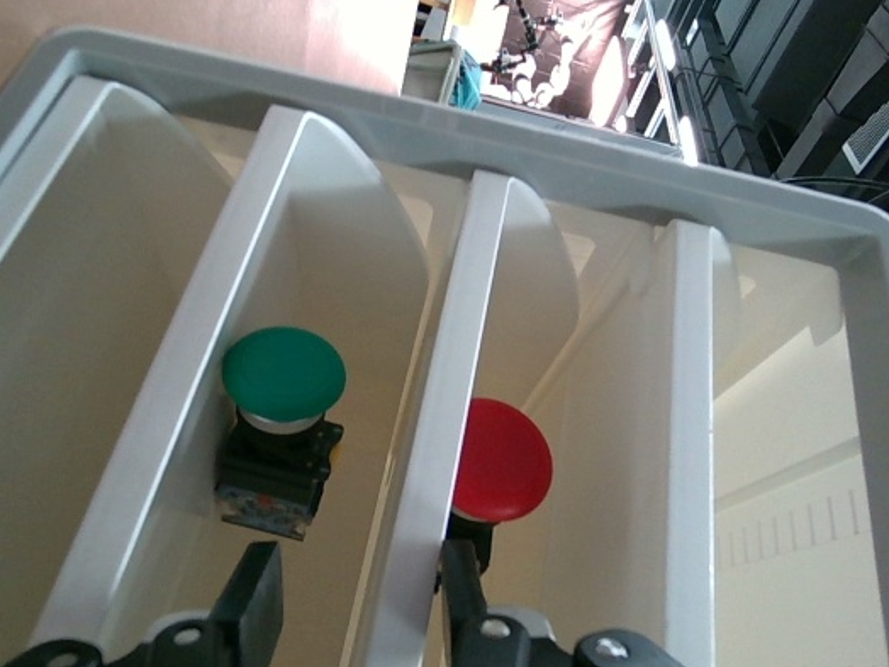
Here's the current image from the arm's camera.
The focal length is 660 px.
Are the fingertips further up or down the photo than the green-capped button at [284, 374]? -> Down.
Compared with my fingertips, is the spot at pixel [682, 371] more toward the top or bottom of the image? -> Top.
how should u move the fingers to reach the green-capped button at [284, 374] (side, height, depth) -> Left 2.7 cm; up 4.4 cm; forward 4.5 cm.
